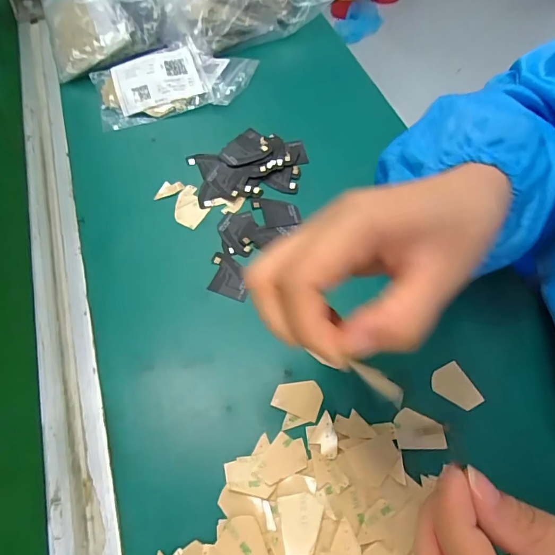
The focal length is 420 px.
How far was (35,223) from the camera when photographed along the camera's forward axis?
13.71 inches

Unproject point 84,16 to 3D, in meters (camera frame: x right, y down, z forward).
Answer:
(-0.195, -0.263, 0.428)

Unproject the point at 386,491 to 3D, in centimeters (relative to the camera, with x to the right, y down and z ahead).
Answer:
(6.0, 11.9, 23.5)

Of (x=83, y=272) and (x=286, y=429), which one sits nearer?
(x=286, y=429)

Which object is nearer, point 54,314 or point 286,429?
point 286,429

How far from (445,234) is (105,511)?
23.2 centimetres

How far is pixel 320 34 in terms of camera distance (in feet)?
1.600

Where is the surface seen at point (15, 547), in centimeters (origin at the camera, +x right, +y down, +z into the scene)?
(-15.3, 15.8, 24.8)

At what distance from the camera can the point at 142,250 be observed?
0.321 metres

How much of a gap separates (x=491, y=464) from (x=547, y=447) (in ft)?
0.115

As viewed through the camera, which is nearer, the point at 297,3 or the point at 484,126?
the point at 484,126

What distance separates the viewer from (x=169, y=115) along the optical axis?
40.3 centimetres

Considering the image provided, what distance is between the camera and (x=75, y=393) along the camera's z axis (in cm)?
27.3

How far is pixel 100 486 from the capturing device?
0.807 feet

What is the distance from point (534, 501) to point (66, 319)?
311mm

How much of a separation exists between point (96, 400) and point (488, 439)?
9.58 inches

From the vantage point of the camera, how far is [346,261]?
6.39 inches

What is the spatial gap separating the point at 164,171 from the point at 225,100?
0.098m

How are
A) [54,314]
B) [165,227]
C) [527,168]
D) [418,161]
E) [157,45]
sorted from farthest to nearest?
1. [157,45]
2. [165,227]
3. [54,314]
4. [418,161]
5. [527,168]

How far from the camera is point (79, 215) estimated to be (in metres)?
0.347

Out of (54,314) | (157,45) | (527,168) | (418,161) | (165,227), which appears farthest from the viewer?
(157,45)

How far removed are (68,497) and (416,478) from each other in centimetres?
19.8

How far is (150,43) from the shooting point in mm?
437
